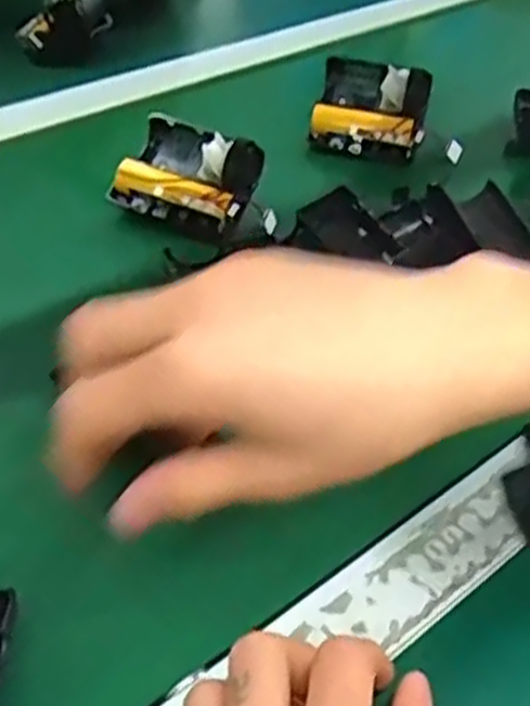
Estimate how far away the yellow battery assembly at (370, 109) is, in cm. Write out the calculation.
Endpoints: (310, 115), (424, 133)
True span ≈ 8.3 cm
Span in pixels = √((424 − 310)² + (133 − 115)²) = 115 px
Focal length ≈ 840 px
Depth = focal length × true span ÷ span in pixels = 840 × 8.3 ÷ 115 = 60.6 cm
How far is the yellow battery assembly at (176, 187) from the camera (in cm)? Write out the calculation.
Endpoints: (123, 159), (247, 208)
True span ≈ 8.4 cm
Span in pixels = √((247 − 123)² + (208 − 159)²) = 133 px
Depth = focal length × true span ÷ span in pixels = 840 × 8.4 ÷ 133 = 53.1 cm
